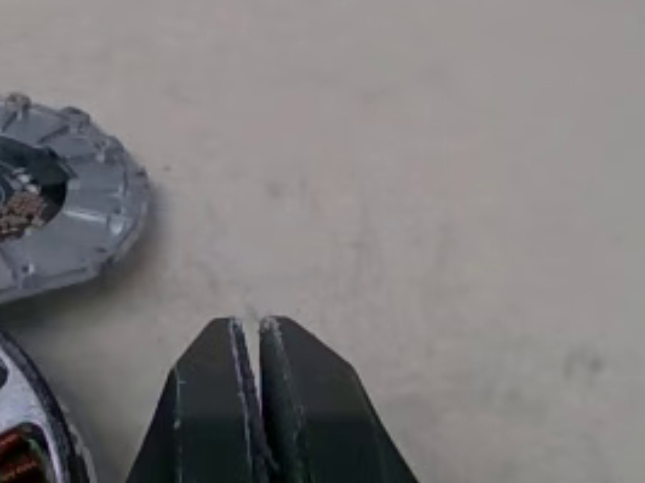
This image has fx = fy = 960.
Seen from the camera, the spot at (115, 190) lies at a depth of 17.4 cm.
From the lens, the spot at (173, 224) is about 18.9 cm away.
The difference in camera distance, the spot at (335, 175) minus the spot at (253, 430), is 12.7 cm.
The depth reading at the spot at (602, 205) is 21.6 cm.
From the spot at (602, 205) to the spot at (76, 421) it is 12.1 cm.
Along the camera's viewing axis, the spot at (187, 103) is 21.2 cm out.
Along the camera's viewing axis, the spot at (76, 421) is 15.7 cm out.
